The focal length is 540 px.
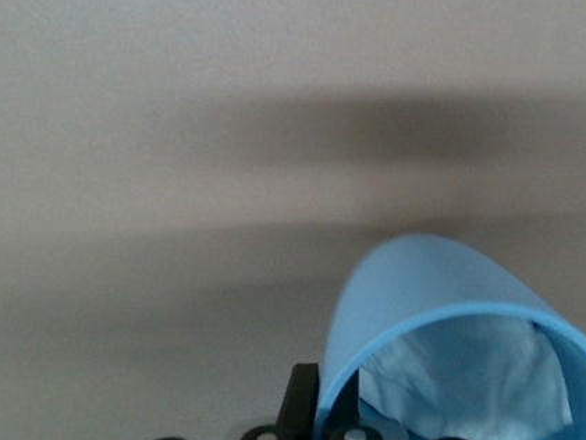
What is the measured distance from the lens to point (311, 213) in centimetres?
24.7

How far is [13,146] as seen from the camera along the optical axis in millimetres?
240

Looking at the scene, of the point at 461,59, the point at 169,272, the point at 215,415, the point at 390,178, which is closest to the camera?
the point at 461,59

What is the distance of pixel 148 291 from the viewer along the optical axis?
264 millimetres

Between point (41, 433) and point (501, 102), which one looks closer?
point (501, 102)

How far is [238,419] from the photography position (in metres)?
0.29

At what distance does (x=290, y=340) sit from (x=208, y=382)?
0.157ft

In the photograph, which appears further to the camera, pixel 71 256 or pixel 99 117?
pixel 71 256

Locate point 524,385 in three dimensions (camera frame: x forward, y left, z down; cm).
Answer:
(17.5, -7.7, 5.5)

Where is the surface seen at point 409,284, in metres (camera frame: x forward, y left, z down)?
(0.163, -0.036, 0.020)

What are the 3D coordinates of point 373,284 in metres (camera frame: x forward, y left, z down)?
(0.182, -0.028, 0.022)

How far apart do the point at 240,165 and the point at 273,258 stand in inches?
1.85

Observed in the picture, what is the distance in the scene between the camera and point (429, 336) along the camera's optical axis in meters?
0.20

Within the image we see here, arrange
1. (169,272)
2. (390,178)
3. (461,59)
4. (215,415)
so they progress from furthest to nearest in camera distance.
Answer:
(215,415)
(169,272)
(390,178)
(461,59)

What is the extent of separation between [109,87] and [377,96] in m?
0.11

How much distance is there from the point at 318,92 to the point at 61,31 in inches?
4.10

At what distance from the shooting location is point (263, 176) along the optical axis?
24.1 cm

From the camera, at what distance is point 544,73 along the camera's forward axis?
0.718 ft

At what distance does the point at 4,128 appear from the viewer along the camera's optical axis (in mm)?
237

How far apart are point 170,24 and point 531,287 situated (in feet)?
0.67

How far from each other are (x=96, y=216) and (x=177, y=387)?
9.7 cm

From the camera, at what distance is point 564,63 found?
217mm

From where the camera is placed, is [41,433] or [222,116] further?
[41,433]
